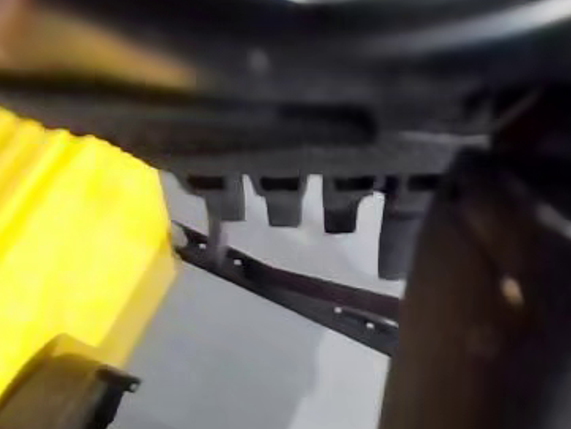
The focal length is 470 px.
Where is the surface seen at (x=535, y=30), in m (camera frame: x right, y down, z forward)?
(0.025, -0.018, 0.048)

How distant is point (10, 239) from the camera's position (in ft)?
0.80

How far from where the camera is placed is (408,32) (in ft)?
0.16

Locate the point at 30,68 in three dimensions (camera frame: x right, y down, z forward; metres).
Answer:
(-0.028, -0.016, 0.057)

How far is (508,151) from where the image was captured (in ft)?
0.18

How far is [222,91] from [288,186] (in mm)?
49

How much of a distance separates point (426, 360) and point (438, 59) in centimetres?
3.6

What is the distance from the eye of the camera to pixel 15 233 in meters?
0.24

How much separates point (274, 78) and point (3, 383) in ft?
1.09

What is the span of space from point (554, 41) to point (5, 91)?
2.39 inches

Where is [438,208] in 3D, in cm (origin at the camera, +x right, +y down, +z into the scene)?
(2.0, -0.1, 6.1)

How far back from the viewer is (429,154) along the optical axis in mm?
65

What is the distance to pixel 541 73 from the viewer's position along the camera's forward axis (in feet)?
0.17

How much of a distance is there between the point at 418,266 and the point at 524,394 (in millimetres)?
22

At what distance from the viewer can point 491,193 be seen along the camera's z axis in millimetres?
53

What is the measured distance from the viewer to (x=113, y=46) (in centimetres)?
5.4

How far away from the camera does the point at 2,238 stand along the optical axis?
23.9cm

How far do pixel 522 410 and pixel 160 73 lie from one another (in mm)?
53
